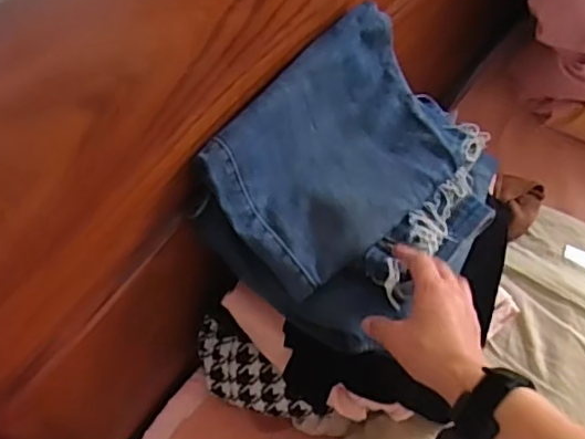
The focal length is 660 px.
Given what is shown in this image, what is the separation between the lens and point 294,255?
652mm

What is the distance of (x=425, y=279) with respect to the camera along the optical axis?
0.530 m

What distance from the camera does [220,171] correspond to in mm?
628

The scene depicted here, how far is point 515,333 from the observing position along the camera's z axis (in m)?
0.790

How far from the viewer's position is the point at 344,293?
654 millimetres

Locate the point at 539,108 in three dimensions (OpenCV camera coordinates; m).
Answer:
(0.397, -0.178, 1.054)

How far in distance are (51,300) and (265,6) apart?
32.9cm

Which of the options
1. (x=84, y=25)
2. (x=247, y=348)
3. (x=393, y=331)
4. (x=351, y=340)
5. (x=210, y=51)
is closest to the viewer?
(x=84, y=25)

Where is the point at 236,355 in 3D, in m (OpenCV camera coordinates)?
(-0.068, 0.165, 0.792)

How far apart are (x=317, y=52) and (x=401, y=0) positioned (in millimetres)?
227

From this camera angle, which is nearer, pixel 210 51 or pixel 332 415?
pixel 210 51

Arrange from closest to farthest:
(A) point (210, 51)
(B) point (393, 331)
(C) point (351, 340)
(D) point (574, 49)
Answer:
(B) point (393, 331)
(A) point (210, 51)
(C) point (351, 340)
(D) point (574, 49)

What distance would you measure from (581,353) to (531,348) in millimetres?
63

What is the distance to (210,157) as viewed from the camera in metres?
0.623

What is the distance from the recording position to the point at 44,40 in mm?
449

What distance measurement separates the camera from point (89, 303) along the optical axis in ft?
2.108

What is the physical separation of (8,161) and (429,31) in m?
0.657

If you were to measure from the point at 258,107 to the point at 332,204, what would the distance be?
0.122m

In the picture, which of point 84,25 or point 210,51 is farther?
point 210,51

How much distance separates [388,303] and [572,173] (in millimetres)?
566

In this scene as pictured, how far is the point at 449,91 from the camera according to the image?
105.8 cm

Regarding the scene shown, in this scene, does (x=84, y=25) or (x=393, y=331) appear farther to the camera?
(x=393, y=331)

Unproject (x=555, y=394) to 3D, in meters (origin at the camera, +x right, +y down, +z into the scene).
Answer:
(0.308, 0.204, 0.763)
